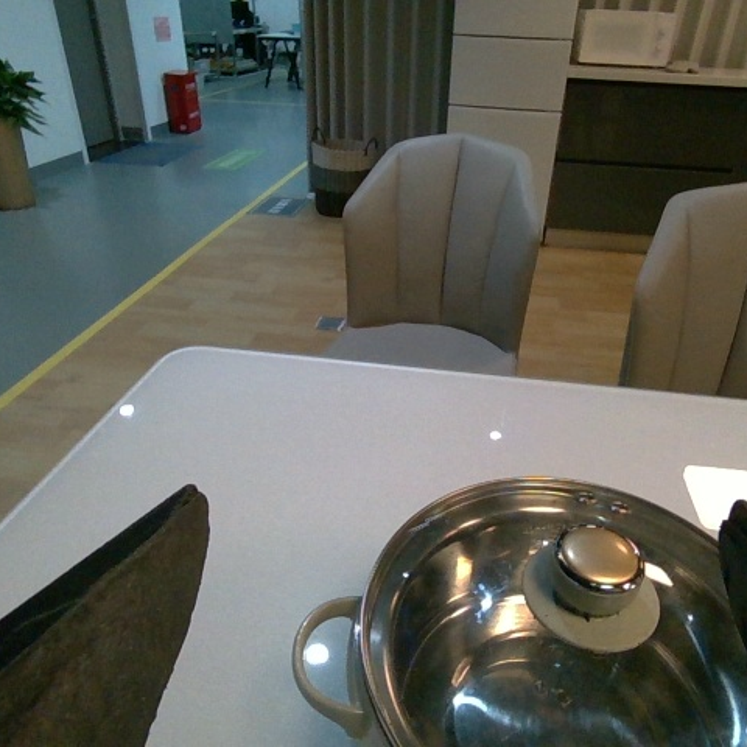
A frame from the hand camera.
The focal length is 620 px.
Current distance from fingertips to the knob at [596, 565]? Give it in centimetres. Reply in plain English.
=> The knob at [596, 565] is 22.9 cm away.
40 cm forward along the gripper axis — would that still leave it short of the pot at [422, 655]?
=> No
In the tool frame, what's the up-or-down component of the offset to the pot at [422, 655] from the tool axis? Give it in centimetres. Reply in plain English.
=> Go 27.4 cm down.
